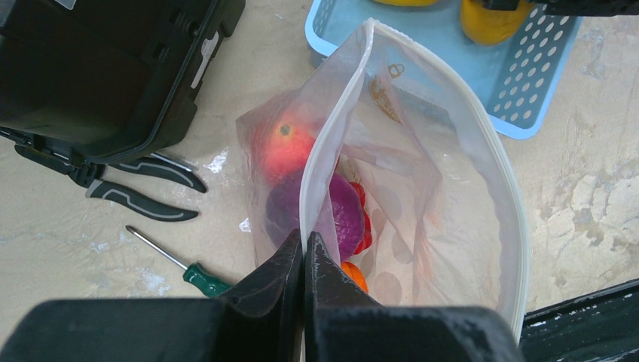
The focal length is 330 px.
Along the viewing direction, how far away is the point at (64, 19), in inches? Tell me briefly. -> The depth of the point at (64, 19) is 5.1in.
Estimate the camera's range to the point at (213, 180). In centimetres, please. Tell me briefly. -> The estimated depth of the point at (213, 180) from the camera is 32.6cm.
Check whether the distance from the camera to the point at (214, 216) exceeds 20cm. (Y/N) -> Y
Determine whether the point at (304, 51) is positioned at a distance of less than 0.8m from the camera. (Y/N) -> Y
